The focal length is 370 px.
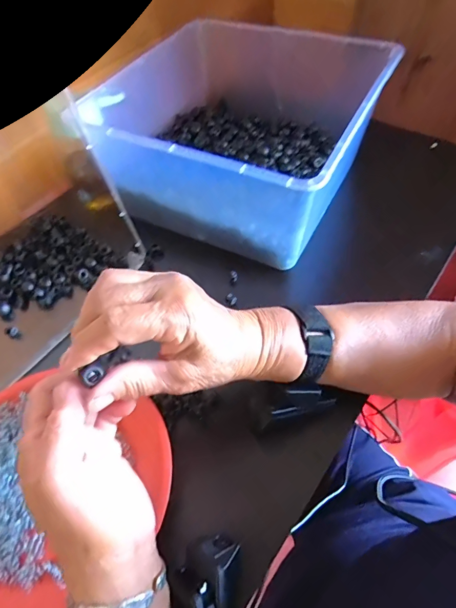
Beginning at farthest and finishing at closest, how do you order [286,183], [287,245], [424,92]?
[424,92]
[287,245]
[286,183]

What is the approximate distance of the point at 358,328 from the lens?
0.30 meters

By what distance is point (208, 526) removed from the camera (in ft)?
1.12

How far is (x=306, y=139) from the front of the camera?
54.5cm

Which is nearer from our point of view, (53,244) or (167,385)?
(167,385)

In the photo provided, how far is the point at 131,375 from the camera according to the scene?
0.755ft

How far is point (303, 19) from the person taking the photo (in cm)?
78.2

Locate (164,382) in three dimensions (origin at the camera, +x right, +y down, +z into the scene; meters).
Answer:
(-0.040, 0.049, 0.235)

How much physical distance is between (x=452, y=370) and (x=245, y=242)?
0.24m

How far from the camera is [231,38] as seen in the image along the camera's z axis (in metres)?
0.53

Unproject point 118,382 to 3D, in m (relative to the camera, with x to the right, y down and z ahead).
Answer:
(-0.067, 0.048, 0.227)

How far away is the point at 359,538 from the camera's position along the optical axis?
1.153 ft

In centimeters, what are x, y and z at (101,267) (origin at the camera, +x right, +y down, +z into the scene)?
(-15.3, -4.4, 45.4)

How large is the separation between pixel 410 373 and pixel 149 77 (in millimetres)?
486

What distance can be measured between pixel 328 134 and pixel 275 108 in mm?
90

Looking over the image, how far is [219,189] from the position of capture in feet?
1.24

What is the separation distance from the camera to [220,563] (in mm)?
228

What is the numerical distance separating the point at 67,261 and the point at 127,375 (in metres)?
0.29

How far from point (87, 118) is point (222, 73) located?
0.23 m

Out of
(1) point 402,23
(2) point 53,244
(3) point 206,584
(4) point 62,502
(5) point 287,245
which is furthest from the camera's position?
(1) point 402,23

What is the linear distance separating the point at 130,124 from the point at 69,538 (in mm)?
471

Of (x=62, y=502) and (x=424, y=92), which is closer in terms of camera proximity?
(x=62, y=502)

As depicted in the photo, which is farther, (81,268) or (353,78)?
(353,78)
